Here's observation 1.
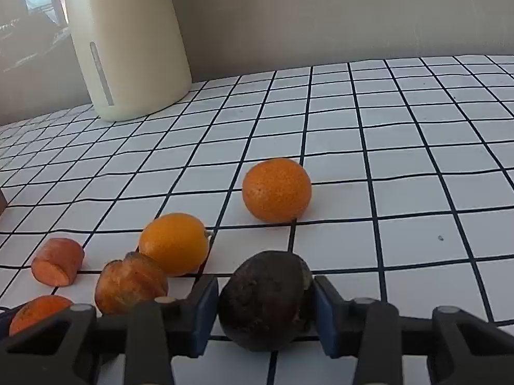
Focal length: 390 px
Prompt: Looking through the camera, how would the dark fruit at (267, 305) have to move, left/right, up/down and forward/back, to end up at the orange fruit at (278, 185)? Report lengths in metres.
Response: Right 0.007 m, up 0.042 m, forward 0.084 m.

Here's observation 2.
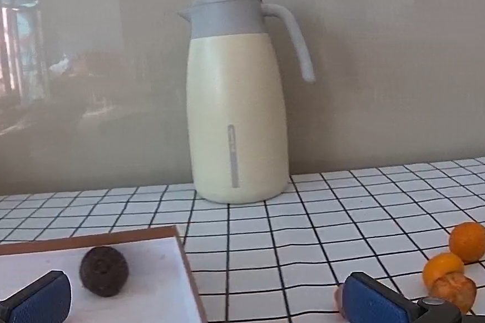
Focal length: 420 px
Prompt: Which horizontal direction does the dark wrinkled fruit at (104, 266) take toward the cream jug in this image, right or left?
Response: Right.

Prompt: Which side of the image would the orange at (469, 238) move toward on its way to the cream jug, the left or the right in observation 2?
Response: Left.

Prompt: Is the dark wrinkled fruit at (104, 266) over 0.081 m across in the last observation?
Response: No.

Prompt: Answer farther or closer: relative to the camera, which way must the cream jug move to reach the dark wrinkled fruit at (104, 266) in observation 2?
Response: Closer.

